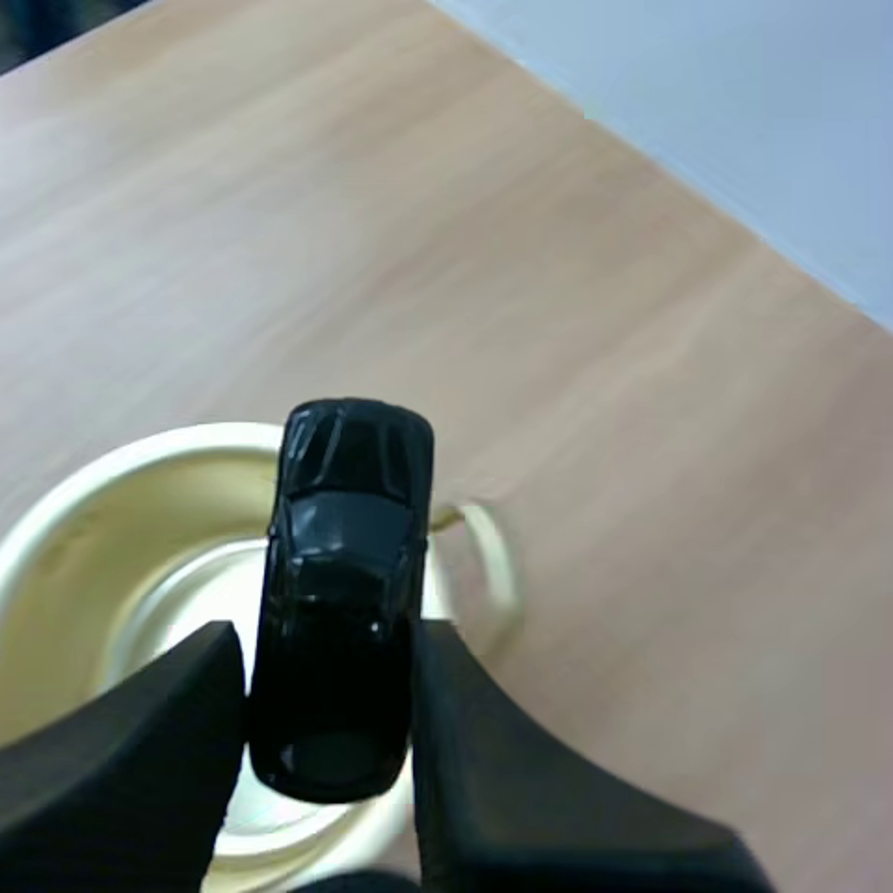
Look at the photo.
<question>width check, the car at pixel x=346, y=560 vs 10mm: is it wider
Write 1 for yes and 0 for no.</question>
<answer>1</answer>
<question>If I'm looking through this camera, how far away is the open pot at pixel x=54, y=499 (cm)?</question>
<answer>About 25.8cm from the camera.</answer>
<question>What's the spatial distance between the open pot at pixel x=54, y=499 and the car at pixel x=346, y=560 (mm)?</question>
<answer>Somewhere around 189mm.</answer>
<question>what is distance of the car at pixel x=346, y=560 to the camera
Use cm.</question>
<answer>The depth is 11.1cm.</answer>
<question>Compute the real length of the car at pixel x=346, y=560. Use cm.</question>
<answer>I'd put the car at pixel x=346, y=560 at 6.5cm.</answer>
